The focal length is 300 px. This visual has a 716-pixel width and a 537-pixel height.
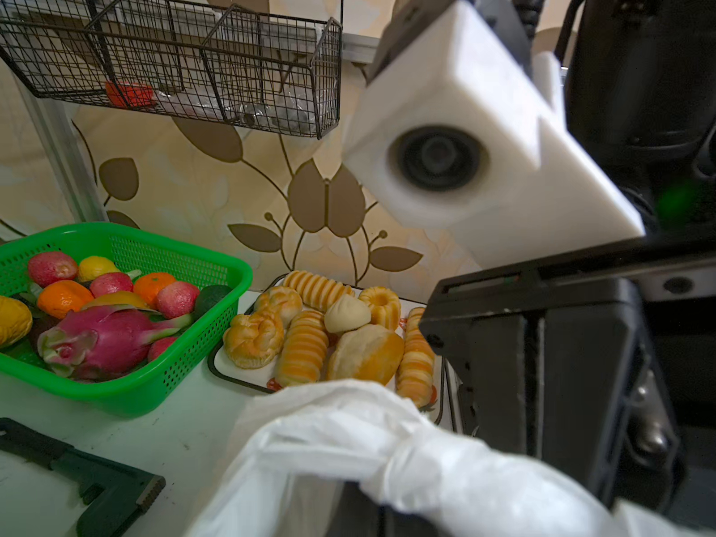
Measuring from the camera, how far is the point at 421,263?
614 millimetres

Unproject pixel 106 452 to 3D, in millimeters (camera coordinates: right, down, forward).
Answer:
(-286, 197, 370)

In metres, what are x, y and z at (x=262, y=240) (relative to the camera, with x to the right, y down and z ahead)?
(-0.197, -0.054, 0.645)

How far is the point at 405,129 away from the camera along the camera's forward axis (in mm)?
64

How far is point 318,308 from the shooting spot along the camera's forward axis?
55.9 centimetres

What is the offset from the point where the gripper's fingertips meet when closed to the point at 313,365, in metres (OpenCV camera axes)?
(-0.071, 0.081, 0.347)

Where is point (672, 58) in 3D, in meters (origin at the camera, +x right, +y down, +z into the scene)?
(0.107, -0.067, 0.092)

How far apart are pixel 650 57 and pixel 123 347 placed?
1.712 ft

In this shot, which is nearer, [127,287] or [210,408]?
[210,408]

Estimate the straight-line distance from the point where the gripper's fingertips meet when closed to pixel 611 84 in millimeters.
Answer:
147

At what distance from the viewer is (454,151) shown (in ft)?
0.21

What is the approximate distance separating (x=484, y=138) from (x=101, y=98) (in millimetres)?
570

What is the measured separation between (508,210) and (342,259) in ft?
1.85

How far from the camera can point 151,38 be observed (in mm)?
450

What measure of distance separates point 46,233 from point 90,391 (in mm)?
371

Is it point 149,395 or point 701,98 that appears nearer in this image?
point 701,98

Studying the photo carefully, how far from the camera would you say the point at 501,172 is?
65mm

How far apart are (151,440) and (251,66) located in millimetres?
477

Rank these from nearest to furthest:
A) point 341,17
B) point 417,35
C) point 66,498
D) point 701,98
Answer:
point 417,35 → point 701,98 → point 66,498 → point 341,17

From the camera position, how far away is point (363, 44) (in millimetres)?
422

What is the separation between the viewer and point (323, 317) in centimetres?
52.6

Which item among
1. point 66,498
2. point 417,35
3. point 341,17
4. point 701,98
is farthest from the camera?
point 341,17

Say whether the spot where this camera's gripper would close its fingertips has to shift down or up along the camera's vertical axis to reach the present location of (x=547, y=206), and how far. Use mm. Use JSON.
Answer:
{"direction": "up", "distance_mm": 66}

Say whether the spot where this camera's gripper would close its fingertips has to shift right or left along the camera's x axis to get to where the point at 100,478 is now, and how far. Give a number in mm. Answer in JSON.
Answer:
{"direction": "left", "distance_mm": 270}

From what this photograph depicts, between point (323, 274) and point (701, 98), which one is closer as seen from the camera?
point (701, 98)

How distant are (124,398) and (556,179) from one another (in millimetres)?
458

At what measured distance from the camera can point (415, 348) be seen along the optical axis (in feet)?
1.57
